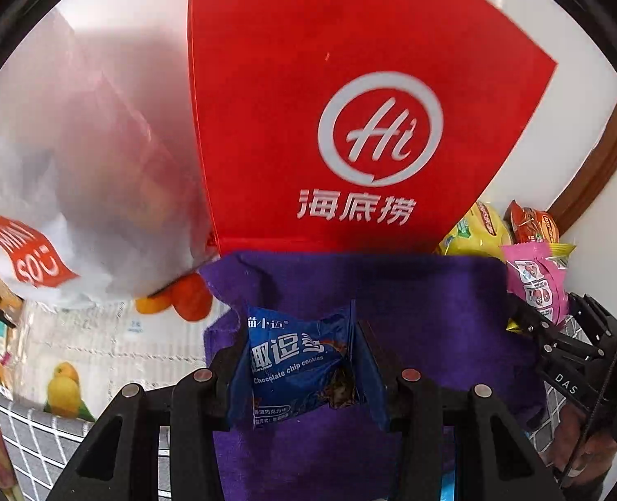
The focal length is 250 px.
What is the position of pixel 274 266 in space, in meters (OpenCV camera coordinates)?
(-0.029, 0.014, 0.220)

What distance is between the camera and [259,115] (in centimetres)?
12.2

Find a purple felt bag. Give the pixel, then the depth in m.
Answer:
[433, 306], 0.241 m

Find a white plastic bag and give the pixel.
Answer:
(85, 184)

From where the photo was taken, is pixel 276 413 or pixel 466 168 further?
pixel 466 168

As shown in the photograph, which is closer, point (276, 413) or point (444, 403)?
point (444, 403)

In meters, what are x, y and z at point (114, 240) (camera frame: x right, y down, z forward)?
(-0.130, -0.009, 0.133)

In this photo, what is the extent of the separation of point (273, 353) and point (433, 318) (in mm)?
202

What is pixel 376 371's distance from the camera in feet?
0.253

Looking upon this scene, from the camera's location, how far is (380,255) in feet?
0.771

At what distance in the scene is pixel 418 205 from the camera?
19.3 cm

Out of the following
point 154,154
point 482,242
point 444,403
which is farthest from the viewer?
point 482,242

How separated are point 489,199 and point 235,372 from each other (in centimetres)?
46.2

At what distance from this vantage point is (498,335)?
226 mm

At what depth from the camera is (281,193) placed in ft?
0.566

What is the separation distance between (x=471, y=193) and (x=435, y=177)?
0.150ft

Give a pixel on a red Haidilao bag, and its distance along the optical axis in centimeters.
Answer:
[351, 122], 13.3 centimeters

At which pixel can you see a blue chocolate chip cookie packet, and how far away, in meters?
(294, 360), 0.097 meters

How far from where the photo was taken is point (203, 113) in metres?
0.114

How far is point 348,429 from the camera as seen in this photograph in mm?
161

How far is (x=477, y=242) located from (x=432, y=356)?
0.531ft
